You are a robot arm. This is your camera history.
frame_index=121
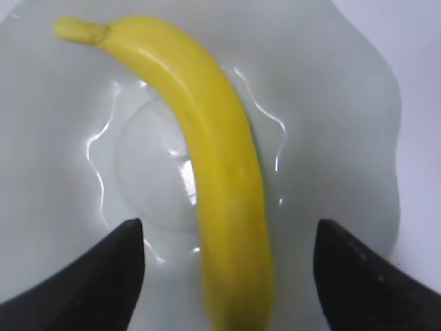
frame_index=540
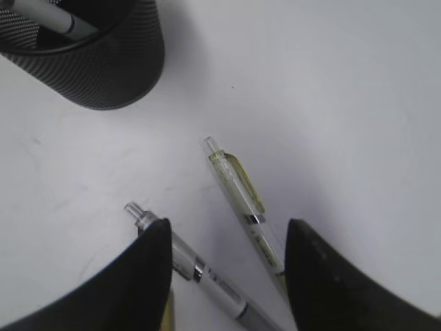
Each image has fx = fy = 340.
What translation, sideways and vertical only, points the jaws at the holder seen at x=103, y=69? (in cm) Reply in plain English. The alignment correction needed for the holder seen at x=103, y=69 in the gripper's frame is 5.5 centimetres left and 5.3 centimetres up.
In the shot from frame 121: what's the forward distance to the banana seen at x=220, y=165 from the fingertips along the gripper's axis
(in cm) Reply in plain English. The fingertips would draw level with the banana seen at x=220, y=165 after a forward move of 5.3 centimetres.
